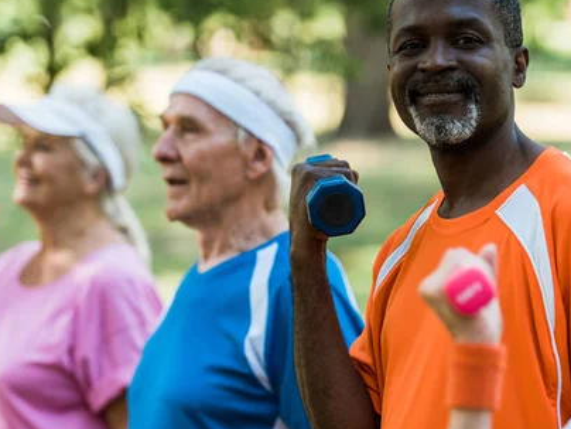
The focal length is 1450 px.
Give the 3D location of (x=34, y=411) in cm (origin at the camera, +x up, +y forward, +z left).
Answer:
(-59, 435, 75)

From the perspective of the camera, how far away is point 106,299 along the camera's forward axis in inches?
174

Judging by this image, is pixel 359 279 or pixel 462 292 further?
pixel 359 279

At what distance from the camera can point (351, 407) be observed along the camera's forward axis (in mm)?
3026

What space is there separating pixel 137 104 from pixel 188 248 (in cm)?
706

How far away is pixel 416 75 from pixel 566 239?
514 mm

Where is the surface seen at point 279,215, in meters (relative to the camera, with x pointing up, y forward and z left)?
(0.00, 4.13, 0.02)

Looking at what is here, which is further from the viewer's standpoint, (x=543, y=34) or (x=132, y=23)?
(x=543, y=34)

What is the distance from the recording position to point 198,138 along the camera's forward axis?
414 centimetres

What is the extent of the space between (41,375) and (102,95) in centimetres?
121

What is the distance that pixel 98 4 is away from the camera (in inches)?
409

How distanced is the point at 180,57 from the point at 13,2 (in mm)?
6558

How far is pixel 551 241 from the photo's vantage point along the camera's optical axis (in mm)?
2692

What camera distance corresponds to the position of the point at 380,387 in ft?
9.96

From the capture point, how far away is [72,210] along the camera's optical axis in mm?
4784

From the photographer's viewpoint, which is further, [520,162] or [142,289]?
[142,289]

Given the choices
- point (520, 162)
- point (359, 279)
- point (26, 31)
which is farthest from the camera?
point (359, 279)

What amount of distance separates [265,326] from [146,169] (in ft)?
57.8

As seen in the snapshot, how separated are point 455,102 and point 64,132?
7.10 feet

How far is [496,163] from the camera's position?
115 inches

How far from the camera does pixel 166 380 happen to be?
3759mm

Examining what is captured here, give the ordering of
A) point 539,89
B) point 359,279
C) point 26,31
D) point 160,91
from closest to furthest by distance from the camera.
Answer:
point 26,31
point 359,279
point 160,91
point 539,89

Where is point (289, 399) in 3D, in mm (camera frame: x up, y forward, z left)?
(-465, 3641, -9)
